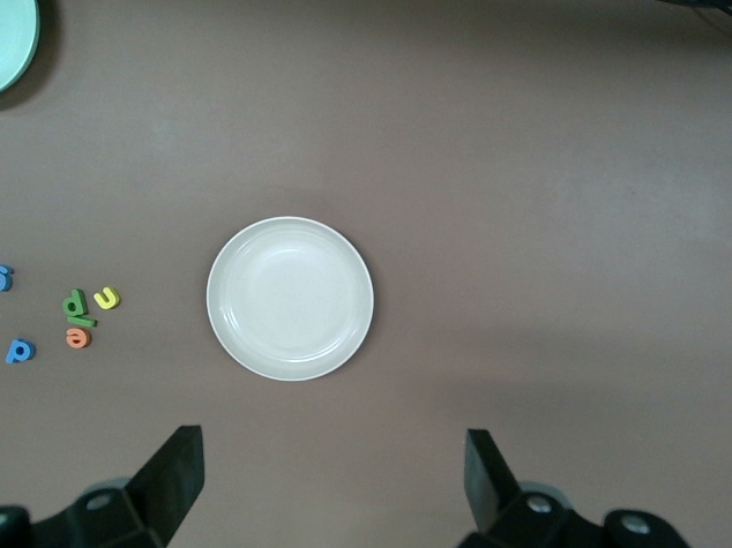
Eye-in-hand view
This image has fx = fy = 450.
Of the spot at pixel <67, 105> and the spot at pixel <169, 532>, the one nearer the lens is the spot at pixel <169, 532>.
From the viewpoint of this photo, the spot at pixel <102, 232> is fifty-five centimetres away.
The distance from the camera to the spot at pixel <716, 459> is fifty-seven centimetres.
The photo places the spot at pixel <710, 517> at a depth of fifty-eight centimetres.
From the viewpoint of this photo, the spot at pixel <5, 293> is fifty-six centimetres away.
